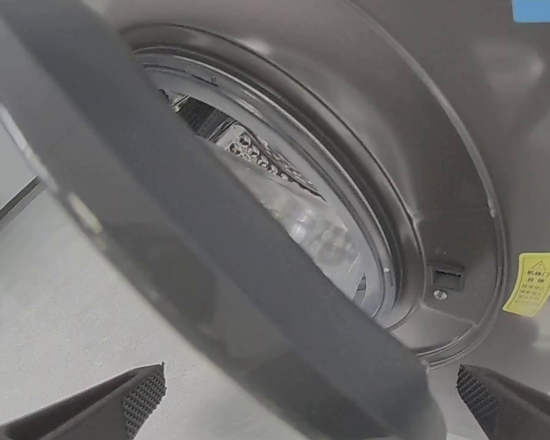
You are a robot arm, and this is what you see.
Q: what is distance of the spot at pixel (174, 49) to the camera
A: Approximately 15.1 cm.
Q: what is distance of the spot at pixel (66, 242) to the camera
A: Approximately 155.0 cm.
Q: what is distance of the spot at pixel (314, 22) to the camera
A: Approximately 9.7 cm.
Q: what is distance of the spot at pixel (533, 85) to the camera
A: Approximately 6.7 cm.
